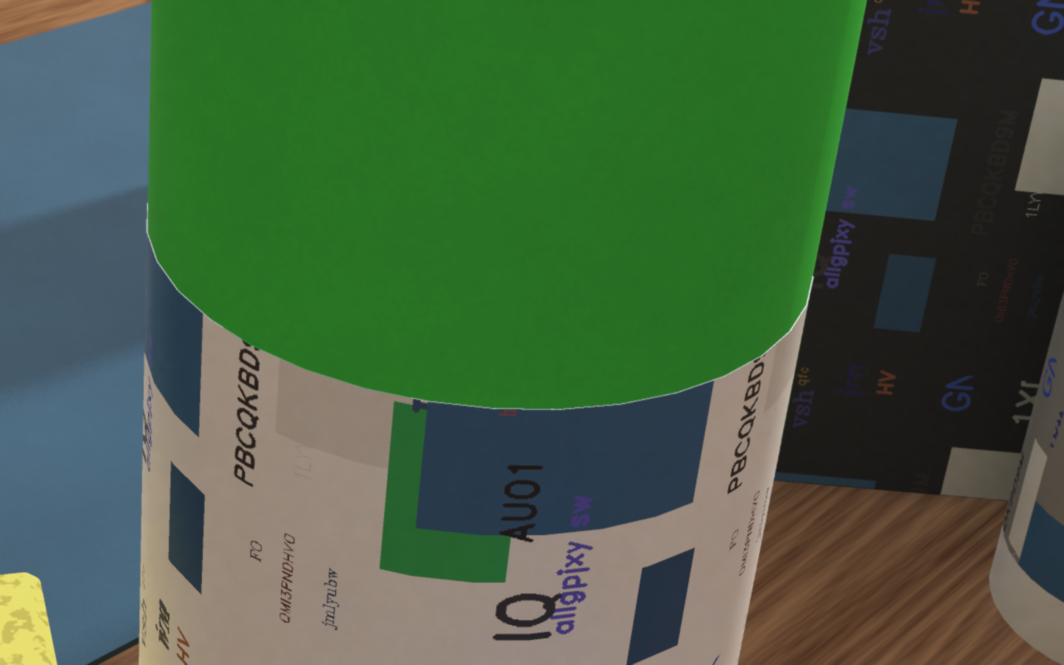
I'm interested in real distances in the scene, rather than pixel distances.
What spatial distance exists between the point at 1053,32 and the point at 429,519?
24.9cm

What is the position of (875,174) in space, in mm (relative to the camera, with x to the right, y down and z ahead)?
(75, -34, 482)

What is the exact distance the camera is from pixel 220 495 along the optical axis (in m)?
0.28

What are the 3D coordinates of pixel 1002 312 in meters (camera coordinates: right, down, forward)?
(0.106, -0.005, 0.500)

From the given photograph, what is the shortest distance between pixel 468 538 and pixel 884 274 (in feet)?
0.81

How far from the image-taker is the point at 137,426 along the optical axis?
1.693ft

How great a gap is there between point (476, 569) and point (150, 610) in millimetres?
59

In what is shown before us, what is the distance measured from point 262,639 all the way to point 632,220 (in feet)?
0.26

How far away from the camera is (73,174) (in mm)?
619

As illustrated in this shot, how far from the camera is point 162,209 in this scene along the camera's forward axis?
0.892 feet

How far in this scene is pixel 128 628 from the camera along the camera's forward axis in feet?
1.49

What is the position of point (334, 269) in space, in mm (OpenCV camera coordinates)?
(-22, -7, 251)

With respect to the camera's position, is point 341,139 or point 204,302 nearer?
point 341,139

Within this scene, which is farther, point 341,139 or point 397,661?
point 397,661

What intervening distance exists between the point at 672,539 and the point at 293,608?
4.8 cm

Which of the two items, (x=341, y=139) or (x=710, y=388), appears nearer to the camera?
(x=341, y=139)

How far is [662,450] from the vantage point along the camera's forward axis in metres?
0.27

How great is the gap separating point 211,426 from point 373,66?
0.06 metres

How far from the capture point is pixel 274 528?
0.27 m

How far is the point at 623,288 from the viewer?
0.25 meters

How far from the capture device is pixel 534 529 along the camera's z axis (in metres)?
0.27
